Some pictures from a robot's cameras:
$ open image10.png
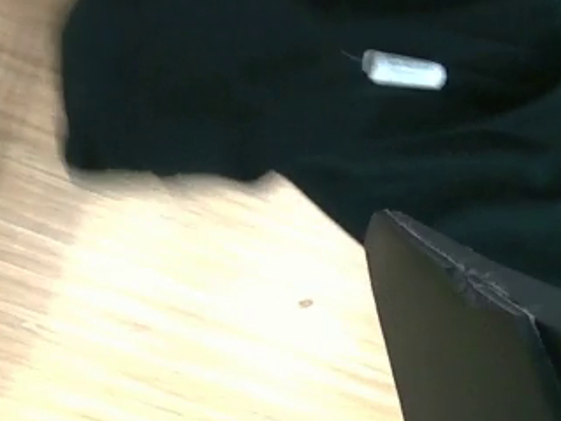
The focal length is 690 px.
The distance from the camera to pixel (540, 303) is 0.101 metres.
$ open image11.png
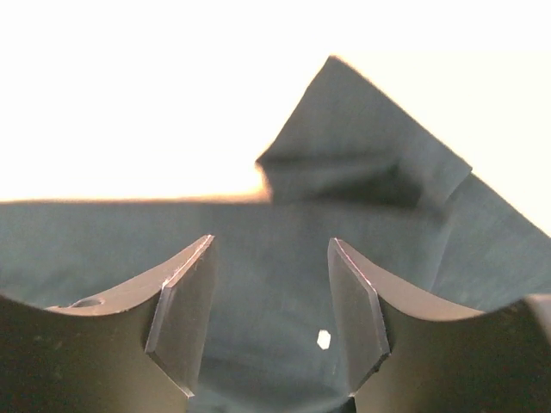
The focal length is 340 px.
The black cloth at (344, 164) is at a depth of 0.184 metres.
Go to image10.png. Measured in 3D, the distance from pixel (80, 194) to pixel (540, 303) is 0.226 metres.
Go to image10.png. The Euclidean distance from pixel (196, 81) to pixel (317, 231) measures 0.088 metres.
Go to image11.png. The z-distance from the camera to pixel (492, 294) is 0.212 metres.
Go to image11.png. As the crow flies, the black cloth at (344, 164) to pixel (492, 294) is 0.130 metres.
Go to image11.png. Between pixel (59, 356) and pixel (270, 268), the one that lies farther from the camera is pixel (270, 268).
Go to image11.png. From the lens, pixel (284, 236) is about 0.204 metres away.
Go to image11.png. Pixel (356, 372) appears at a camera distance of 0.098 metres.
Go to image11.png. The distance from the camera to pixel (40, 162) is 0.204 metres.
